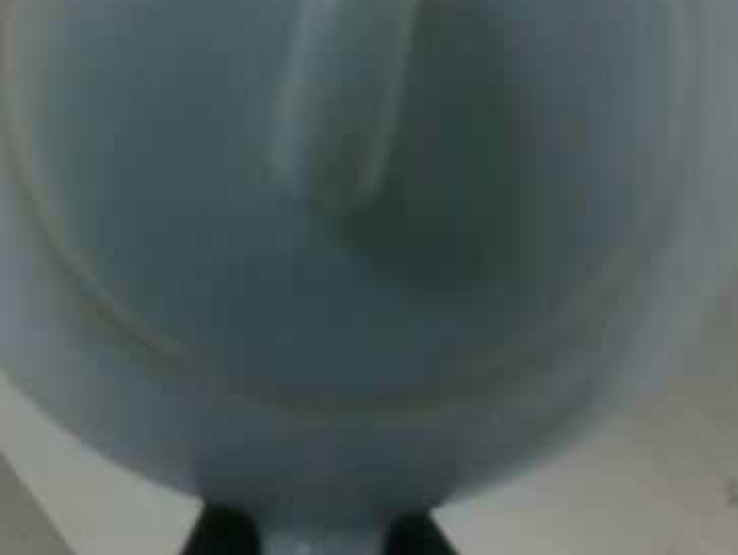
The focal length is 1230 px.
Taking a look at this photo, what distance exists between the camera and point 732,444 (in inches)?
8.91

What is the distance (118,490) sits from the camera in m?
0.328

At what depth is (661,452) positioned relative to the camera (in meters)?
0.235

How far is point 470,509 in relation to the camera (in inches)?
10.51

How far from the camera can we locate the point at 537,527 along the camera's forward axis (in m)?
0.260

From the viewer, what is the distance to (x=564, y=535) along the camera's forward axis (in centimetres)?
25.7

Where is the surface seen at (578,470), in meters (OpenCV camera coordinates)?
(0.040, 0.037, 0.246)

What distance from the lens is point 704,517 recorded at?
23.8 cm

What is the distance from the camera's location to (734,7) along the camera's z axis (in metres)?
0.184

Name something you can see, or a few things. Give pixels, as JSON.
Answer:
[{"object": "teapot", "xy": [328, 114]}]
